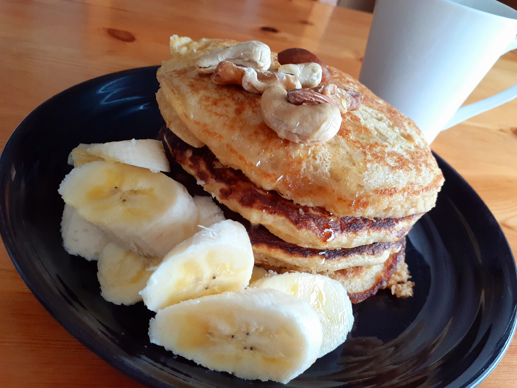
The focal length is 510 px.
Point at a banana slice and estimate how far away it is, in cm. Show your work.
Pixel: (242, 333)
Edges: (149, 327), (321, 339)
Span in the image = sqrt((321 - 149)^2 + (339 - 327)^2) = 172 px
Real span: about 5.0 cm
Depth = focal length * real span / span in the image = 510 * 5.0 / 172 = 14.8 cm
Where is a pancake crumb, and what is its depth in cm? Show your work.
Pixel: (401, 282)
Edges: (401, 297), (403, 263)
Span in the image = sqrt((403 - 401)^2 + (297 - 263)^2) = 34 px
Real span: about 1.4 cm
Depth = focal length * real span / span in the image = 510 * 1.4 / 34 = 21.0 cm
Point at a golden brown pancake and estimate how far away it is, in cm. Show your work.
Pixel: (302, 171)
Edges: (161, 86), (436, 194)
Span in the image = sqrt((436 - 161)^2 + (194 - 86)^2) = 295 px
Real span: about 9.9 cm
Depth = focal length * real span / span in the image = 510 * 9.9 / 295 = 17.1 cm
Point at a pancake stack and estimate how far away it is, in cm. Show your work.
Pixel: (301, 180)
Edges: (156, 93), (405, 234)
Span in the image = sqrt((405 - 156)^2 + (234 - 93)^2) = 286 px
Real span: about 9.8 cm
Depth = focal length * real span / span in the image = 510 * 9.8 / 286 = 17.5 cm
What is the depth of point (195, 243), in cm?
14.9
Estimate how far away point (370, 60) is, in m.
0.281
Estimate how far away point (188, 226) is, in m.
0.169
